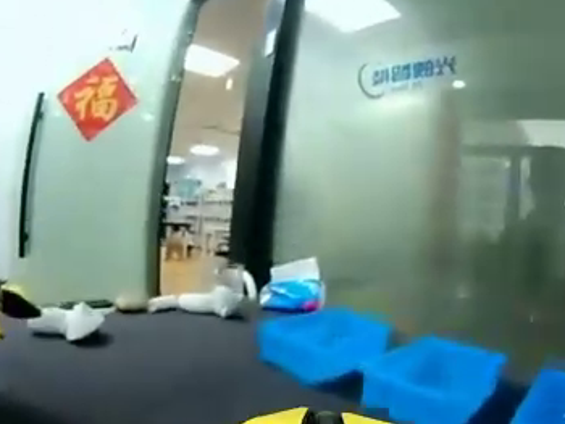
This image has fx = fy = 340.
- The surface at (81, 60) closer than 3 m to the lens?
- yes
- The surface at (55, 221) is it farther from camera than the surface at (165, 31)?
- no
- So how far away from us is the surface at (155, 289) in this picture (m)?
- 1.74 m from the camera.
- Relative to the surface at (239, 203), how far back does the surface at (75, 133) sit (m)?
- By about 0.49 m.
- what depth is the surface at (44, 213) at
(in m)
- 1.41 m from the camera.
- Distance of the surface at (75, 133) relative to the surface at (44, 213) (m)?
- Looks like 0.42 m.
